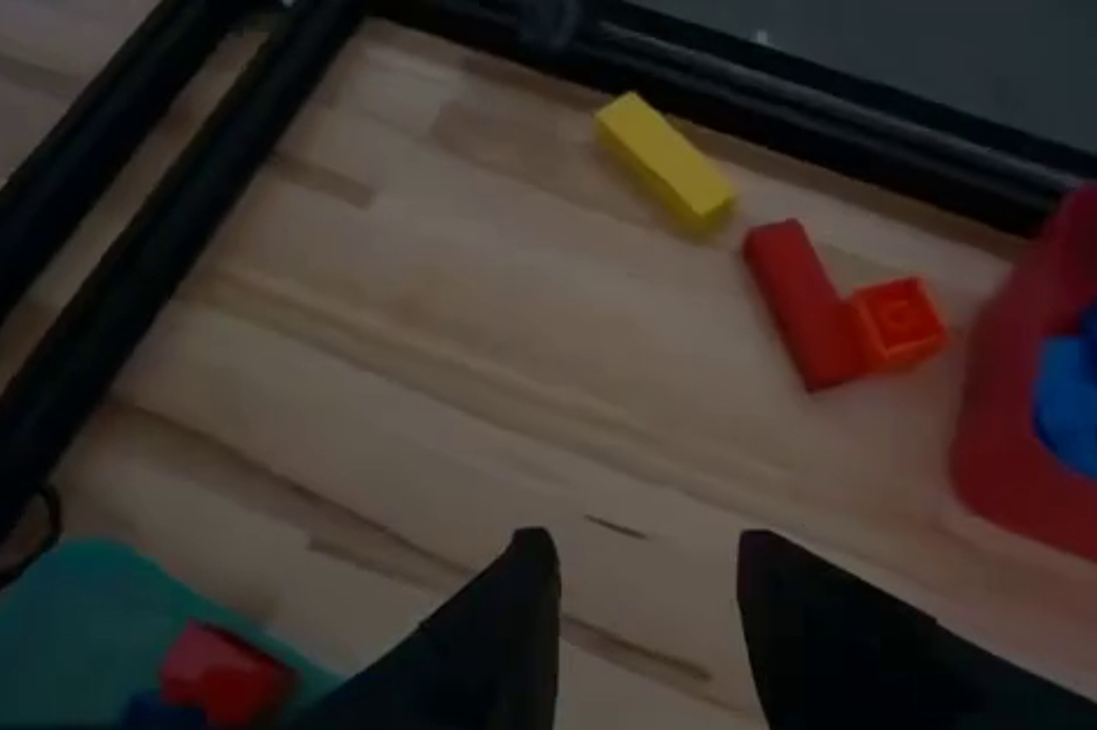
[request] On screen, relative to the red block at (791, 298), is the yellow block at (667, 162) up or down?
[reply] Up.
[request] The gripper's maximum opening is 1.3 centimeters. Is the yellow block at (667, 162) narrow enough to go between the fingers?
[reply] No.
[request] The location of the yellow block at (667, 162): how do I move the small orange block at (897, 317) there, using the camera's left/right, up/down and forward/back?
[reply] Left 9.3 centimeters, up 7.3 centimeters and forward 2.5 centimeters.
